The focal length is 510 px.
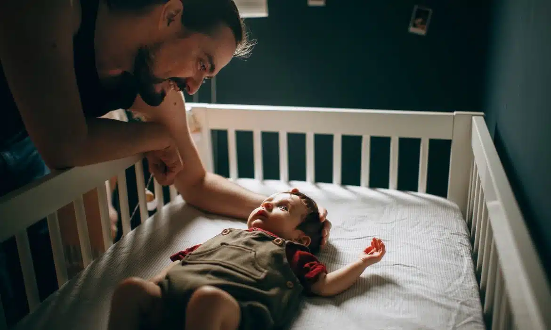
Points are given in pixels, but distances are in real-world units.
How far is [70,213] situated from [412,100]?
1.36 m

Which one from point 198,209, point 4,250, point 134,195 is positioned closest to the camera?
point 4,250

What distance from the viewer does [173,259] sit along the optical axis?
3.93 feet

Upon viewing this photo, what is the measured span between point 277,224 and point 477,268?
0.55 m

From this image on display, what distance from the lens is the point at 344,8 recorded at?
2.07 metres

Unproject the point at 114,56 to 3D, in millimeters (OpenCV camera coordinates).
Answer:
(-353, -237, 1116)

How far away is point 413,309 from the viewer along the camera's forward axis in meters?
1.11

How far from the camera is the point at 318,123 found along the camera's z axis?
177 centimetres

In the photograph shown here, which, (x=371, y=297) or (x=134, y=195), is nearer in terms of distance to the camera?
(x=371, y=297)

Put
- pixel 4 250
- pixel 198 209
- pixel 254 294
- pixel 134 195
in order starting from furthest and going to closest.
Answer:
pixel 134 195, pixel 198 209, pixel 4 250, pixel 254 294

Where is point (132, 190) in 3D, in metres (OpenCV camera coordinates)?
(-0.53, 0.09, 1.89)

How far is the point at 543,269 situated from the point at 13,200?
3.05 ft

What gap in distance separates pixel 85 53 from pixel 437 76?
143 centimetres

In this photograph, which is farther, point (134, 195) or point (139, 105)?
point (134, 195)

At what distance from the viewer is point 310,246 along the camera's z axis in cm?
131

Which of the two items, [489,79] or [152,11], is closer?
[152,11]

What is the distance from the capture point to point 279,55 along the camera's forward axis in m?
2.21

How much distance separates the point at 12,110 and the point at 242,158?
1.38 m

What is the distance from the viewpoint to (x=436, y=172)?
6.97ft

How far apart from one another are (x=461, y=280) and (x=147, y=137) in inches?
32.9

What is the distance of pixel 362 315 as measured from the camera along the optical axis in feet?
3.57

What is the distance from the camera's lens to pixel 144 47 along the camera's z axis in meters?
1.12

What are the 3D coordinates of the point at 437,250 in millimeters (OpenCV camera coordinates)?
(425, 224, 1337)
